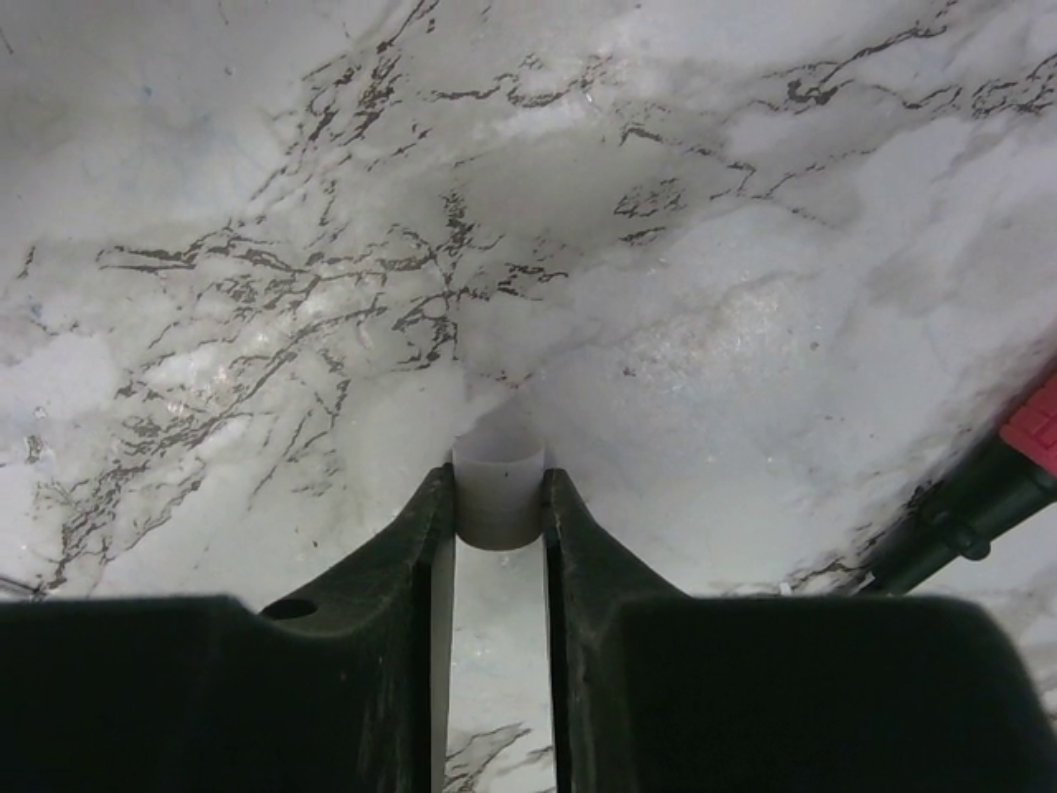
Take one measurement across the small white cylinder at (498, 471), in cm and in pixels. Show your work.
True size ≈ 3.1 cm
Edge pixels: (498, 412), (498, 549)
Apparent size = 549 - 412 = 137 px
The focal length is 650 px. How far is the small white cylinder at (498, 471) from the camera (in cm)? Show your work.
Distance = focal length · true size / apparent size = 650 · 3.1 / 137 = 14.7 cm
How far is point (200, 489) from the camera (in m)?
0.154
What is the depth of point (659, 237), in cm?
13.5
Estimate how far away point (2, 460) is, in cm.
15.2
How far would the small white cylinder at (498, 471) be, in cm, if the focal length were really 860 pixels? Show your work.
Distance = focal length · true size / apparent size = 860 · 3.1 / 137 = 19.5 cm
